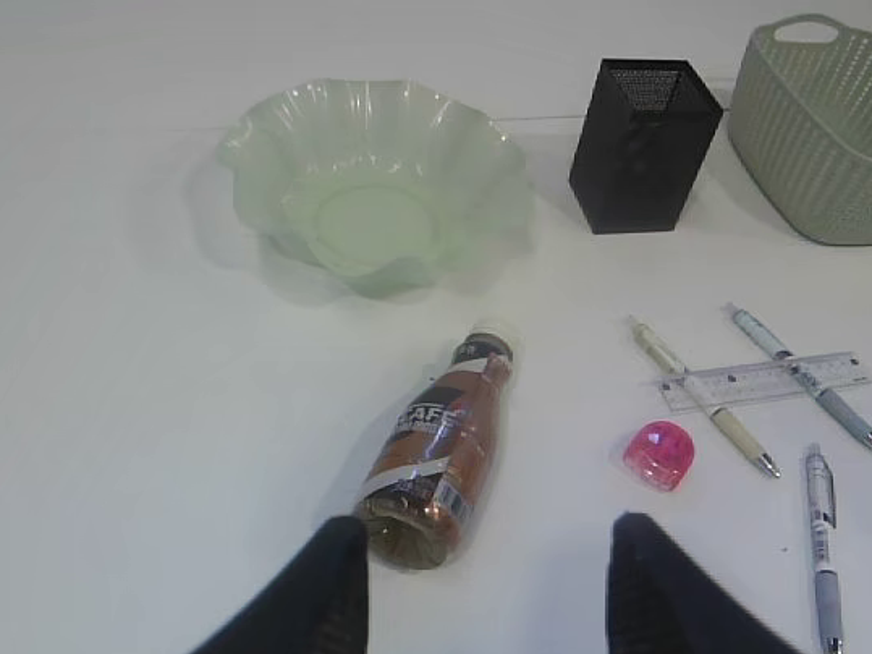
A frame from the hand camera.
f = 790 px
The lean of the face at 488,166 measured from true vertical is 33°.
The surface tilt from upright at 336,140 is 31°.
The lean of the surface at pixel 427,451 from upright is 82°.
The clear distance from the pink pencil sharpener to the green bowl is 0.164 m.
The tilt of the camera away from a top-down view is 43°.
